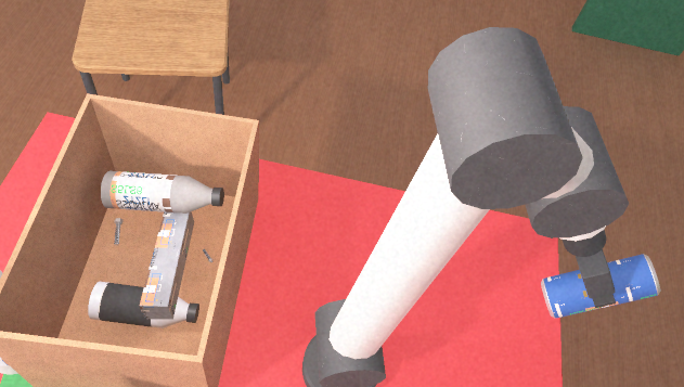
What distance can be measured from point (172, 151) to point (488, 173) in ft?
2.29

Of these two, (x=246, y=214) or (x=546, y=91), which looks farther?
(x=246, y=214)

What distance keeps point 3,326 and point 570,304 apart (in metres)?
0.70

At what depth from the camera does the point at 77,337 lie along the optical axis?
0.92 m

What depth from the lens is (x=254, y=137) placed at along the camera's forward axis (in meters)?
0.90

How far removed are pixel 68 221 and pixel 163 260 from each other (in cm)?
14.8

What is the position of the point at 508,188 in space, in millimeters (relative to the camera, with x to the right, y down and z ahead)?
(123, -4, 429)

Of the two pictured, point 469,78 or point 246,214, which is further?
point 246,214

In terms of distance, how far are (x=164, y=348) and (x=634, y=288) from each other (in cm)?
67.8

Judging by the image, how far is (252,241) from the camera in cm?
104.6

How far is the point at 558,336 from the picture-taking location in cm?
101.2

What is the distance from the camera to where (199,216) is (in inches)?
41.64

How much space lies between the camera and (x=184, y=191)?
919 millimetres

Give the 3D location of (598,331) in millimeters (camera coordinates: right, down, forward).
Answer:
(864, 462, 1957)

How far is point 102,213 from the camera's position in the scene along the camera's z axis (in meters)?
1.02

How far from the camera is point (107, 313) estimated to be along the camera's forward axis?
89.7 centimetres

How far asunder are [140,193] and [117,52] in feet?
3.32

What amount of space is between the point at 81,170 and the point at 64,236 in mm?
103

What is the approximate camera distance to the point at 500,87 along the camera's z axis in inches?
15.77

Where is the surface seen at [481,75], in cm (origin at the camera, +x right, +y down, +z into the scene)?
(9.8, -8.3, 41.1)
